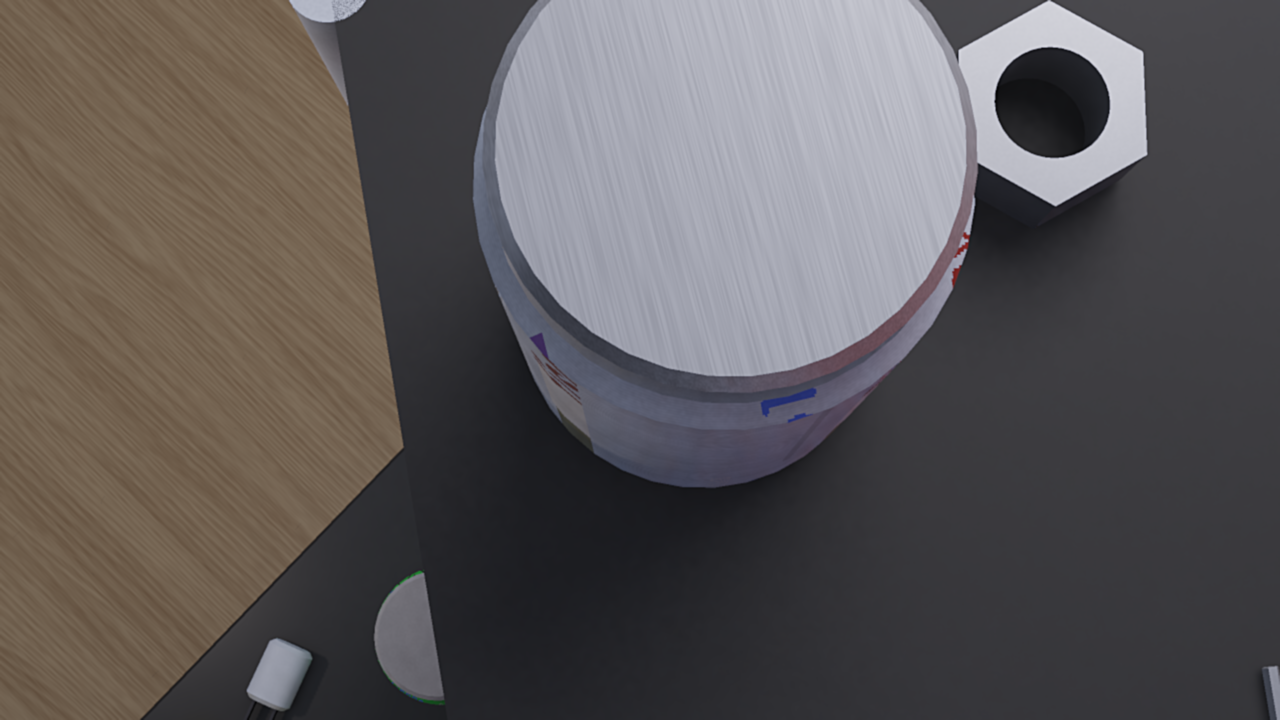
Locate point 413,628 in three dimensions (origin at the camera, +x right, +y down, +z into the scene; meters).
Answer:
(-0.112, 0.132, 0.828)

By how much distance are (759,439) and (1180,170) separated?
0.495 ft

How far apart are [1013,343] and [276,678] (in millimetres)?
642

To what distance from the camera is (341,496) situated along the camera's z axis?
1.59 metres

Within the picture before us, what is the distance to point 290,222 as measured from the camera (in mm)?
1632

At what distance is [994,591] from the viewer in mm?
353

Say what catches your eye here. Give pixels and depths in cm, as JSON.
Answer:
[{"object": "nut", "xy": [1090, 84], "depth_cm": 35.8}]

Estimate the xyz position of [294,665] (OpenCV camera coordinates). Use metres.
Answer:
(-0.188, 0.167, 0.915)

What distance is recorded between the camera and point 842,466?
1.173ft

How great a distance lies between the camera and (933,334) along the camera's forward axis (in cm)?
36.2

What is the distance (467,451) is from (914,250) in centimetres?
14.9

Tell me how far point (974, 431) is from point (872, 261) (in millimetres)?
133

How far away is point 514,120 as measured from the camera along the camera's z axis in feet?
0.78

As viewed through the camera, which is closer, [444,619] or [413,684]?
[444,619]

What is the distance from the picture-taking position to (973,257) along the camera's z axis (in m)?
0.36

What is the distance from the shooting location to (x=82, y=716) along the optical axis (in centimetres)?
155.7

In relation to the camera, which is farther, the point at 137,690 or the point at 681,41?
the point at 137,690

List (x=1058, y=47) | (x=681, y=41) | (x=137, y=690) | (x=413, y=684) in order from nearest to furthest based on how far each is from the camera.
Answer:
(x=681, y=41) < (x=1058, y=47) < (x=413, y=684) < (x=137, y=690)
